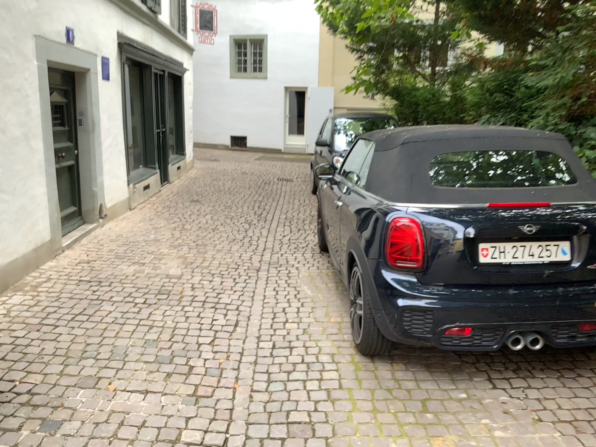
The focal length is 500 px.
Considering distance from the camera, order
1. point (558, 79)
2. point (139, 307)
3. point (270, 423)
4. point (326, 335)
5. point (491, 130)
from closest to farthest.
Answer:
1. point (270, 423)
2. point (491, 130)
3. point (326, 335)
4. point (139, 307)
5. point (558, 79)

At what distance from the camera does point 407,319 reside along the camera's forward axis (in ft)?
8.91

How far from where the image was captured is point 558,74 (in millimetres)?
4074

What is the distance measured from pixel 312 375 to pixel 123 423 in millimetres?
1055

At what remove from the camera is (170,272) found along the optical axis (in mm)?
4539

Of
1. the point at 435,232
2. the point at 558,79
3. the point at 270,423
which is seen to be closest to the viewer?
the point at 270,423

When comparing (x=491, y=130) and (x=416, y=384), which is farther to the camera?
(x=491, y=130)

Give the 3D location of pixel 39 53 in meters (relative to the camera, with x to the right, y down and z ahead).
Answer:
(-2.39, -1.61, 4.70)

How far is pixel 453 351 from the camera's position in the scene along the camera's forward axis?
3.06 m

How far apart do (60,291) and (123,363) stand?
1358 millimetres

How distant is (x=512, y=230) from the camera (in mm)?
2635

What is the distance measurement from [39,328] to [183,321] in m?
0.92

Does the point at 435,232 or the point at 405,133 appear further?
the point at 405,133

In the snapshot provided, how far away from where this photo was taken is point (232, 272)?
464 centimetres

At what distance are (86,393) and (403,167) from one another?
7.36 ft

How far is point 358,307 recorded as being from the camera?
10.6ft

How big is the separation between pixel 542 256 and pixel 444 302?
576mm

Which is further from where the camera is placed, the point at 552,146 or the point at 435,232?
the point at 552,146

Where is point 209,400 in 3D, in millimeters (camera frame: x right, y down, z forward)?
(-436, 921, 2598)

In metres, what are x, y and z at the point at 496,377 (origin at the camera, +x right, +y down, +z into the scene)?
(1.17, 0.89, 2.88)

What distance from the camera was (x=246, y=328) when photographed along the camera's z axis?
11.4 feet

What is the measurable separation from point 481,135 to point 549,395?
150cm

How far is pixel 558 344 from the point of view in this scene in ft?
9.27
